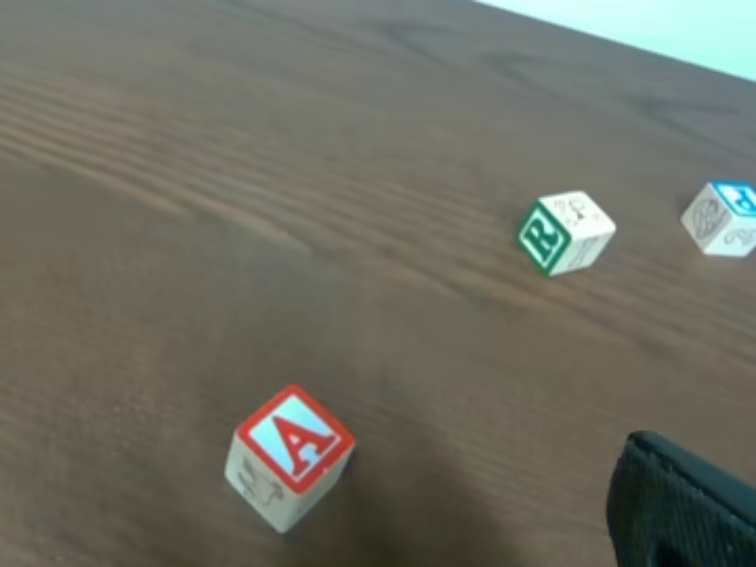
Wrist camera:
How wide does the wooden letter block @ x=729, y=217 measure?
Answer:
4.1 centimetres.
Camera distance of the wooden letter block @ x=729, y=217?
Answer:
36.4 centimetres.
